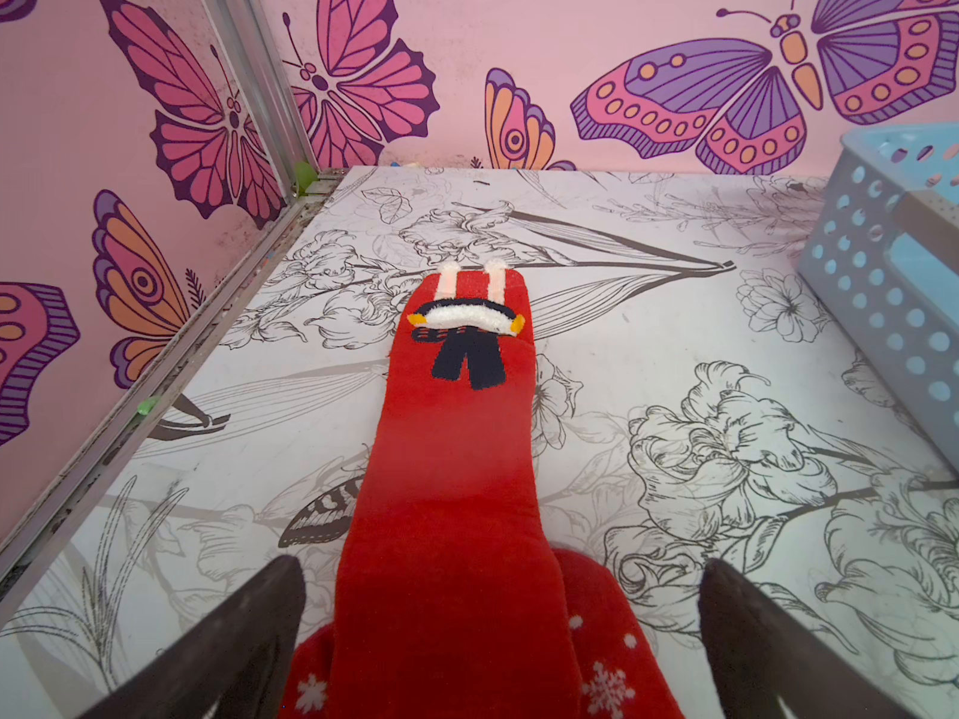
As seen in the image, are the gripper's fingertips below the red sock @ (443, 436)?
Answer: yes
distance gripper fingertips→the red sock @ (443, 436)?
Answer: 0.097m
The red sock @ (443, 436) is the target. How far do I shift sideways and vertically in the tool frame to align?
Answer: 0.027m left and 0.029m down
